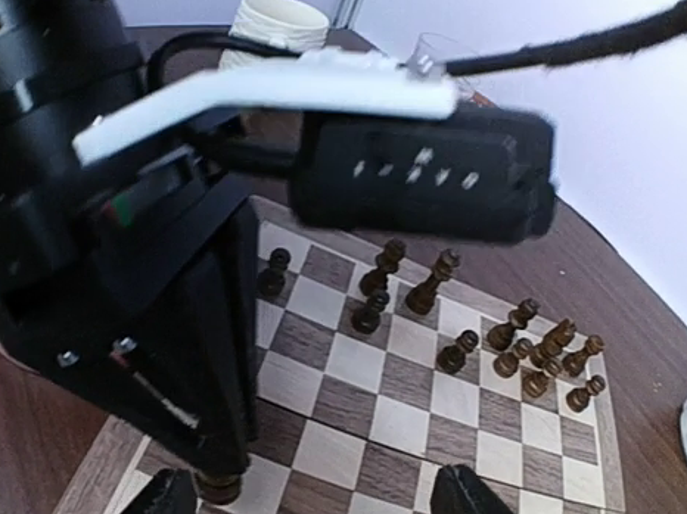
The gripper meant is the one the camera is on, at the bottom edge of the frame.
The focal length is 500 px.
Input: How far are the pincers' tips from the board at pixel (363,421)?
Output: Around 149 millimeters
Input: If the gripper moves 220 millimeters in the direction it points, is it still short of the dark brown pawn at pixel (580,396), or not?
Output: No
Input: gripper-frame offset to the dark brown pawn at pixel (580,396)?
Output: 171 millimeters to the right, then 120 millimeters down, then 144 millimeters forward
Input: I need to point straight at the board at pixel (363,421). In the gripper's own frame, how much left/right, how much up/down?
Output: 26 millimeters to the right, then 94 millimeters down
